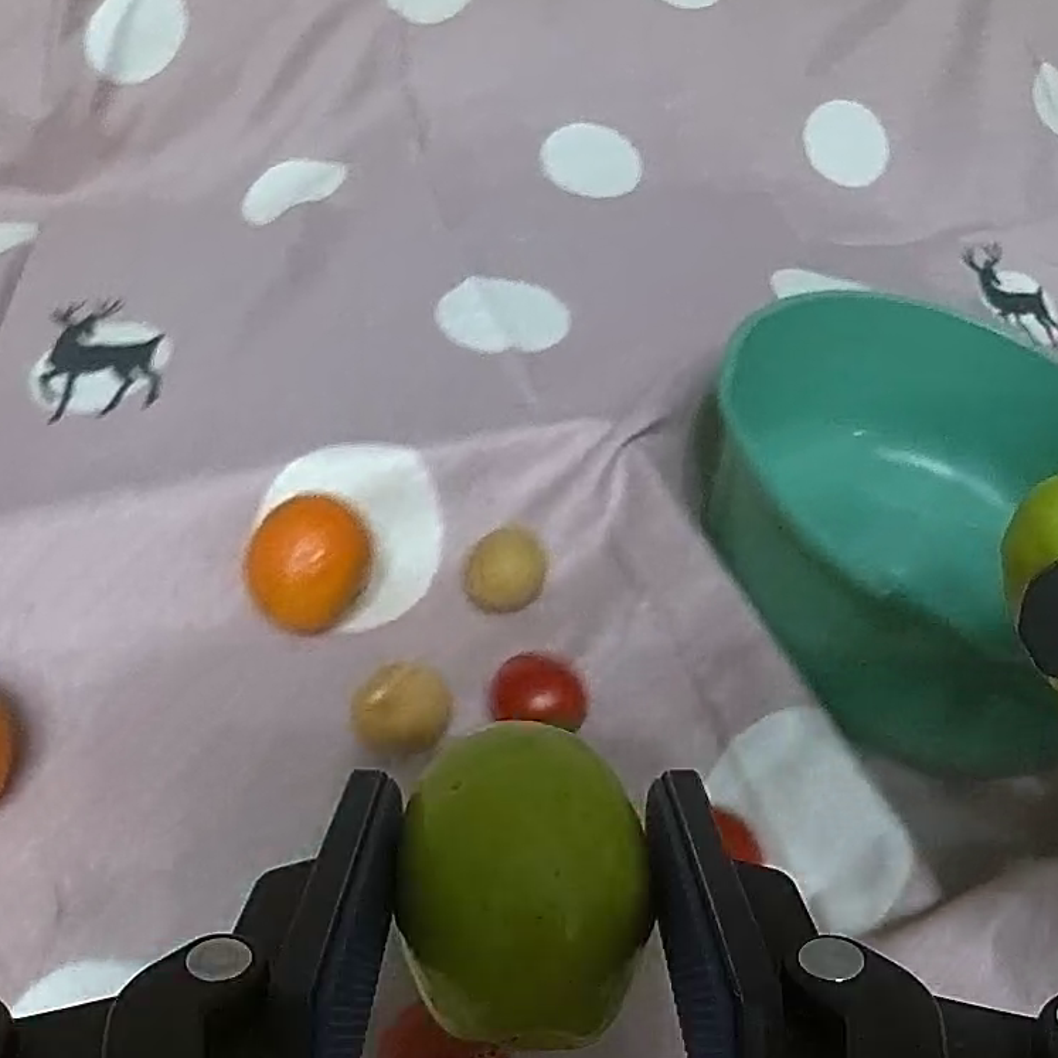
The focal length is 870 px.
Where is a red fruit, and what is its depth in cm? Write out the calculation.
Location: (538, 690)
Opposite edges: (492, 683), (586, 696)
Apparent size = √((586 − 492)² + (696 − 683)²) = 95 px
Physical size ≈ 2.8 cm
Depth = focal length × physical size ÷ apparent size = 870 × 2.8 ÷ 95 = 25.6 cm
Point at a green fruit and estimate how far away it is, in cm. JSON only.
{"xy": [523, 908], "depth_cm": 9.6}
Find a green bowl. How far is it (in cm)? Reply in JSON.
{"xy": [877, 435], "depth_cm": 36.3}
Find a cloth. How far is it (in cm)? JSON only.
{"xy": [429, 198], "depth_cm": 49.2}
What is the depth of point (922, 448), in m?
0.363
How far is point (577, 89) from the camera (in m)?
0.546
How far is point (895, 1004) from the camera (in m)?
0.069
